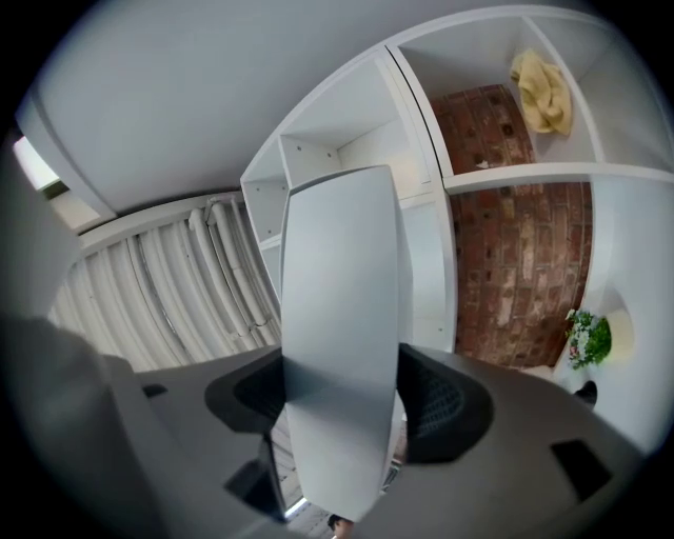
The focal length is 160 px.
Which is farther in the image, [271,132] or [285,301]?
[271,132]

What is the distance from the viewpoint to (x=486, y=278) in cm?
42.3

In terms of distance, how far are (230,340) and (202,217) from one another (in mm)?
1138

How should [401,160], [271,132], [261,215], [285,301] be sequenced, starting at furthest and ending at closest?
[271,132]
[261,215]
[401,160]
[285,301]

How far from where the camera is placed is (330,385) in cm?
6.5

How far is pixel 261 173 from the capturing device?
520 mm

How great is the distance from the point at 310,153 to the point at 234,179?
1.09m

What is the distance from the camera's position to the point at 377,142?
16.47 inches

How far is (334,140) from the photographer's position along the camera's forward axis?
434mm

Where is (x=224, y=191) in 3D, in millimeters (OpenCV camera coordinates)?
(-1098, -714, 1185)

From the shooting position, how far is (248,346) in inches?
42.85

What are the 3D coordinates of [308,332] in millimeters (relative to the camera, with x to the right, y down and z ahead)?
(-17, 31, 73)

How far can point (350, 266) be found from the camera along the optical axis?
73 mm

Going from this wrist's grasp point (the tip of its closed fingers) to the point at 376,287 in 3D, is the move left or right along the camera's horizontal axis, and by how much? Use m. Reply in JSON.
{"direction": "right", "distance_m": 0.021}

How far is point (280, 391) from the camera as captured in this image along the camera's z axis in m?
0.07

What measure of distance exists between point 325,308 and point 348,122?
20.07 inches

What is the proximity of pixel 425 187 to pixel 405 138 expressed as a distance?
306 millimetres

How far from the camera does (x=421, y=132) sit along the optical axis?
17.4 centimetres

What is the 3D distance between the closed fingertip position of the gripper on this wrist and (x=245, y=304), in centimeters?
137.2

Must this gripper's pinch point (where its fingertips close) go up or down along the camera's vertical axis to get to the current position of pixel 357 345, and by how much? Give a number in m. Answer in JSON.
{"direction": "up", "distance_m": 0.019}

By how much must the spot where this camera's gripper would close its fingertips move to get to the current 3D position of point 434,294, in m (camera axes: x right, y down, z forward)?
(0.306, 0.033, 0.380)

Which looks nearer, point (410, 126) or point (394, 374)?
point (394, 374)

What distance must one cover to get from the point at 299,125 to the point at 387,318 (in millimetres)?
487

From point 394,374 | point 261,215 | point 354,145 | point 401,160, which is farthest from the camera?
point 261,215

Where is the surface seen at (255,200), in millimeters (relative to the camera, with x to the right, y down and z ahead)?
(-363, -278, 575)

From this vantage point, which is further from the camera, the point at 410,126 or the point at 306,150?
the point at 306,150

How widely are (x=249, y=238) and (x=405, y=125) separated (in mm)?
1305
